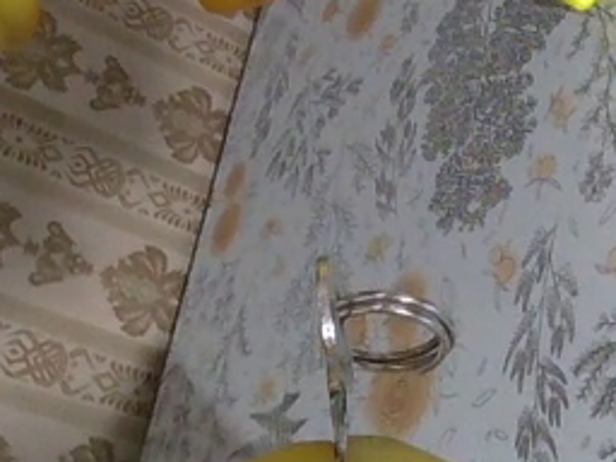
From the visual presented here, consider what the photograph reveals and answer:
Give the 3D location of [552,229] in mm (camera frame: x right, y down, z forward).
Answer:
(102, -1, 391)

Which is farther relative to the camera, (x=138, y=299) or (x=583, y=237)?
(x=138, y=299)

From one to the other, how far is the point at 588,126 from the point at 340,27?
0.926ft

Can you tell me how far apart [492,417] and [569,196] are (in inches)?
3.78

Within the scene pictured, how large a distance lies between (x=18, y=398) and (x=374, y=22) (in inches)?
13.32

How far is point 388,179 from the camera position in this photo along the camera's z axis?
515 mm

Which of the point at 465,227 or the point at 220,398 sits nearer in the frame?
the point at 465,227

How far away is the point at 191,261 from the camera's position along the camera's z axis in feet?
2.359

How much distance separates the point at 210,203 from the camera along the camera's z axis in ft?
2.346

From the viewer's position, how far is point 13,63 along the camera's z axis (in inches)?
26.63

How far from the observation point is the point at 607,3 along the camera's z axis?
1.353ft

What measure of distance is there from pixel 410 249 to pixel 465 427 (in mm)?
108

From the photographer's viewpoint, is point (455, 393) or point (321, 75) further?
point (321, 75)

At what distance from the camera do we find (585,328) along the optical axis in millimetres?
356

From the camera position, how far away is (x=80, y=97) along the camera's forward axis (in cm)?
70.0

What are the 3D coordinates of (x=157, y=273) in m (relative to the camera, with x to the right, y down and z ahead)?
(-0.111, 0.030, 0.703)

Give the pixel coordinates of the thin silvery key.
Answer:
(333, 366)

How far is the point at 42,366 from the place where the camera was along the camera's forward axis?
2.102 ft
